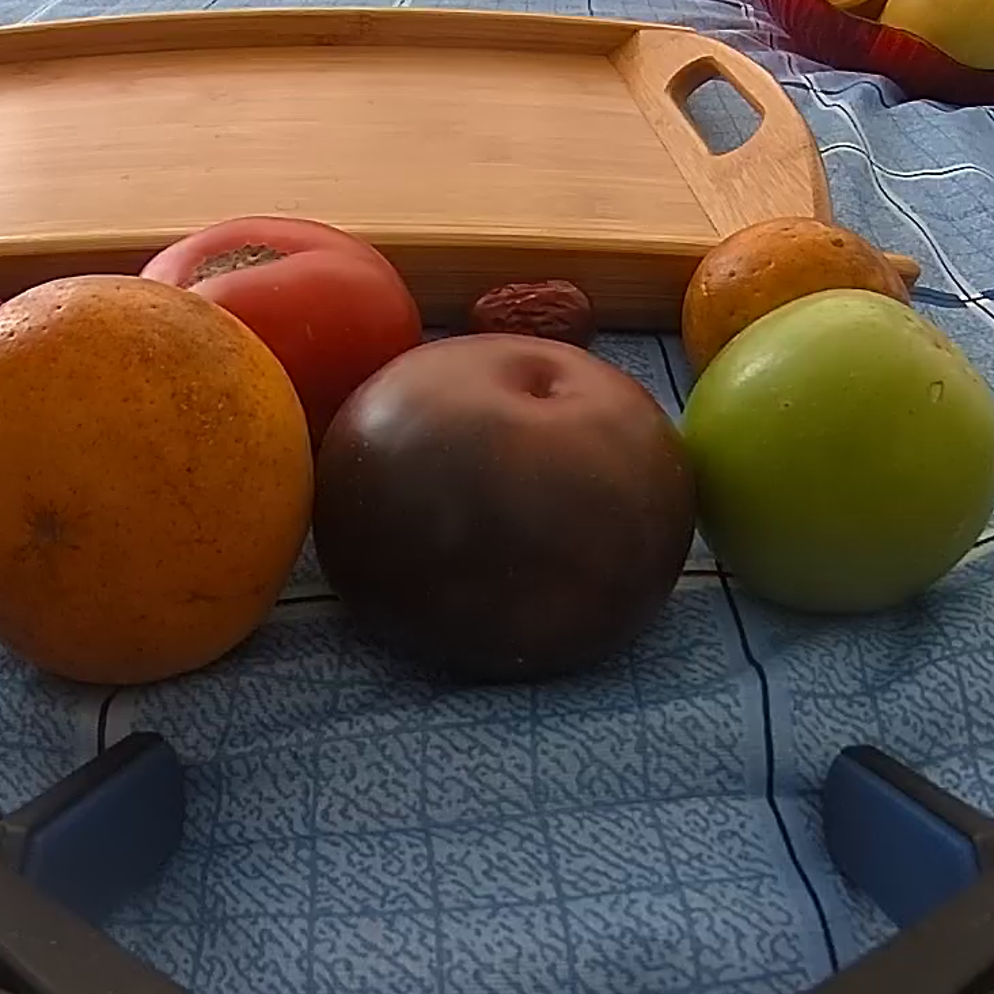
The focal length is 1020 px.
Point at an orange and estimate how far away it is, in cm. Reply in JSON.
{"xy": [116, 484], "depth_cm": 13.5}
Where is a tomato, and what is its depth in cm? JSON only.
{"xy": [311, 293], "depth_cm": 19.5}
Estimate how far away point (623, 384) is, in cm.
16.9
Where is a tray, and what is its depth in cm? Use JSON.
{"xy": [485, 145], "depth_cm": 33.6}
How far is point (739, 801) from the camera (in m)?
0.15
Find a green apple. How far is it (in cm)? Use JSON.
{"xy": [839, 428], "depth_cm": 15.9}
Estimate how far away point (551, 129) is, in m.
0.36
